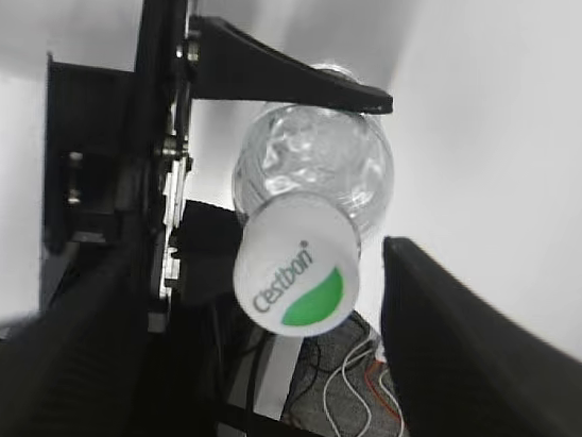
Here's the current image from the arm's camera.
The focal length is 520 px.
If the bottle near (x=314, y=164) and the cap near (x=298, y=269) swapped places, would the bottle near (x=314, y=164) look smaller to the camera afterward?
[A] yes [B] no
Answer:
B
If the camera moved only as far as the cap near (x=298, y=269) is away, would it still fall short of the bottle near (x=314, y=164)?
[A] yes [B] no
Answer:
A
